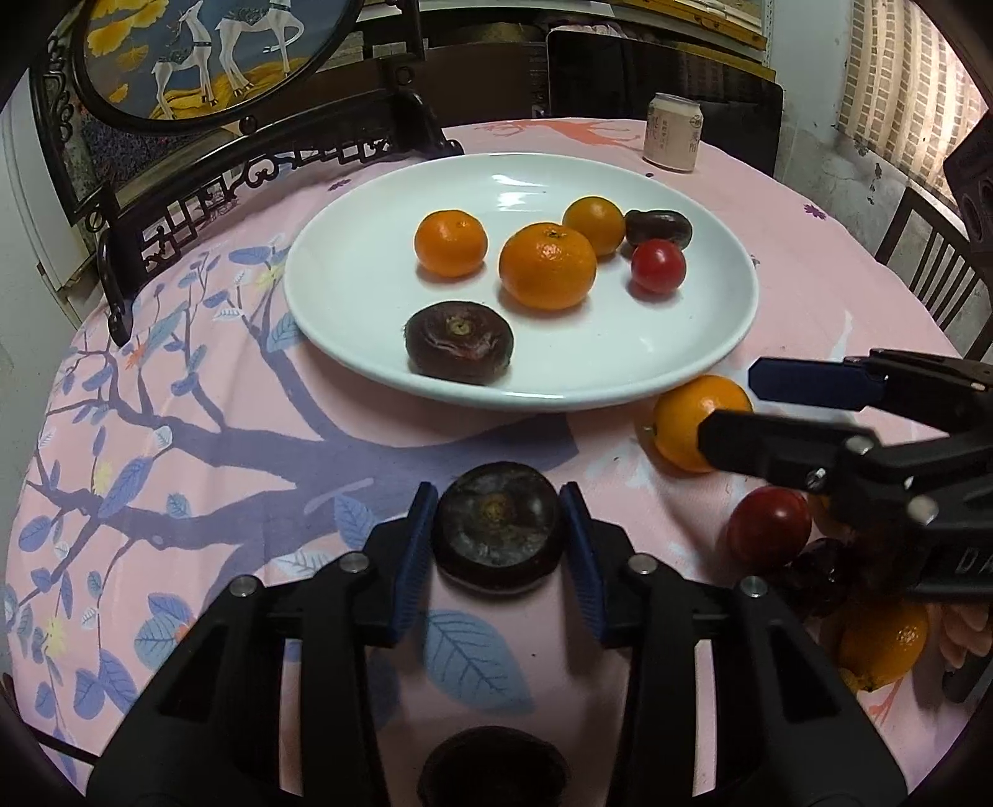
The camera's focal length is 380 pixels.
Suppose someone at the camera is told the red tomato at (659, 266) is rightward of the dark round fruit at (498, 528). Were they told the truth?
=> yes
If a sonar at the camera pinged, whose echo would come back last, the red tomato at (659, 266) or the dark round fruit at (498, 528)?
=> the red tomato
